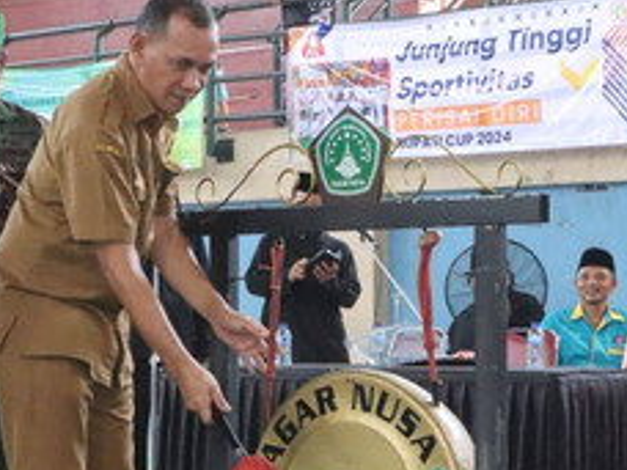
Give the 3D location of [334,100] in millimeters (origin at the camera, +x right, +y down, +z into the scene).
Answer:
(127, -817, 10370)

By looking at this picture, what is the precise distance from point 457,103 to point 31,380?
673 cm

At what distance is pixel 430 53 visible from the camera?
10.0m

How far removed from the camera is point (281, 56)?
11.8m

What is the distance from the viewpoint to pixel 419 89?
10075mm

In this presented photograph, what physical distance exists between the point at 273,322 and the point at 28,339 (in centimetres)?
51

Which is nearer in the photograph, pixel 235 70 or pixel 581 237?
pixel 581 237

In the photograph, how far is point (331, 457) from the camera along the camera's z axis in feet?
11.4

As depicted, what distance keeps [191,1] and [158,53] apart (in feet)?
0.43

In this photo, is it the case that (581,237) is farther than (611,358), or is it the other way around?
(581,237)

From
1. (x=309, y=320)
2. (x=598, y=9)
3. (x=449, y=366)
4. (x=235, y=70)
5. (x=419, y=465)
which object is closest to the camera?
(x=419, y=465)

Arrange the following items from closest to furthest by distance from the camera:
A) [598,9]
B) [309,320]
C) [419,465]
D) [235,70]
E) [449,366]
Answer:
[419,465], [449,366], [309,320], [598,9], [235,70]

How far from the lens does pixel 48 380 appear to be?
343cm

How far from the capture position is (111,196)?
11.0 ft

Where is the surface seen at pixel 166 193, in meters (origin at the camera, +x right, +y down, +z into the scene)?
(-0.32, -0.09, 3.74)

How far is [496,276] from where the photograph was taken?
3390 mm

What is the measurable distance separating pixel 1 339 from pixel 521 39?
21.6 ft

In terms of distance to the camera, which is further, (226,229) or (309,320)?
(309,320)

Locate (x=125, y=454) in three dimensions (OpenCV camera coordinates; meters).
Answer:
(-0.41, 0.48, 3.66)

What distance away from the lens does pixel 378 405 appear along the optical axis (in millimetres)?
3402

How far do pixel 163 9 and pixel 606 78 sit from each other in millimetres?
6220

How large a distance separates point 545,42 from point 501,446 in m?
6.41

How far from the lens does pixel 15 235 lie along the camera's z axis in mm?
3495
